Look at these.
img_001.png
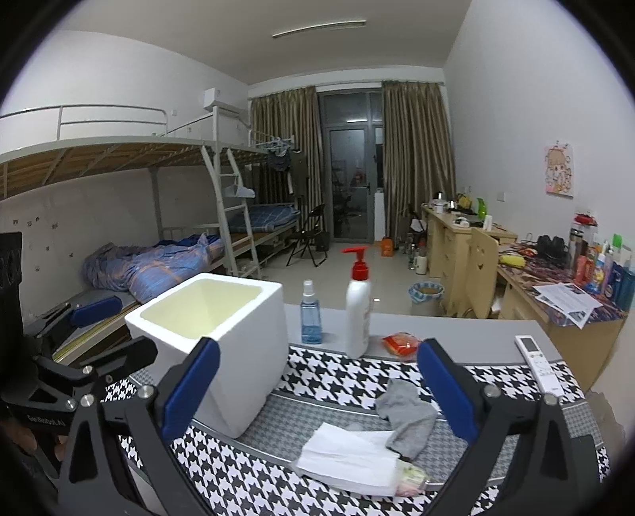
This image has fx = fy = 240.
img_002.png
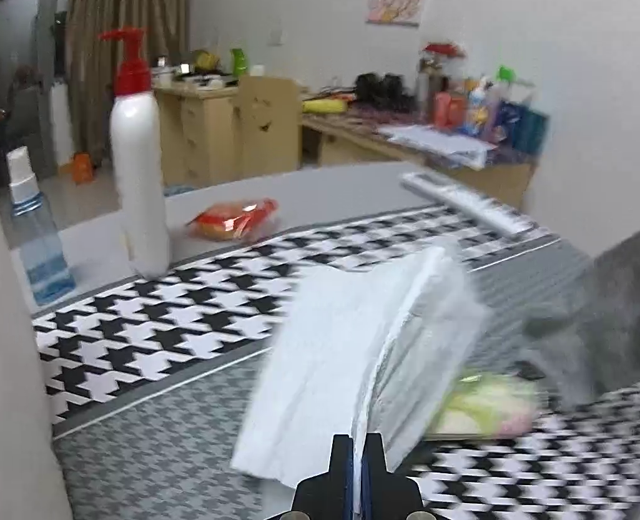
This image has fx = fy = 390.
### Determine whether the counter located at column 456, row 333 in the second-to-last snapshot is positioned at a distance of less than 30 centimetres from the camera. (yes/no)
no

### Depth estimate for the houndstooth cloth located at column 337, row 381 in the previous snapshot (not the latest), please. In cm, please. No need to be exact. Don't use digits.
thirty-seven centimetres

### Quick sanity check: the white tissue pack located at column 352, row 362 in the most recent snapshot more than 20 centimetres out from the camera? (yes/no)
no

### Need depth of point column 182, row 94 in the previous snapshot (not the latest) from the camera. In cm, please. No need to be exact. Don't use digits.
two hundred sixteen centimetres

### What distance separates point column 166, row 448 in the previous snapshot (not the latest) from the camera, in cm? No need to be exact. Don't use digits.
five centimetres

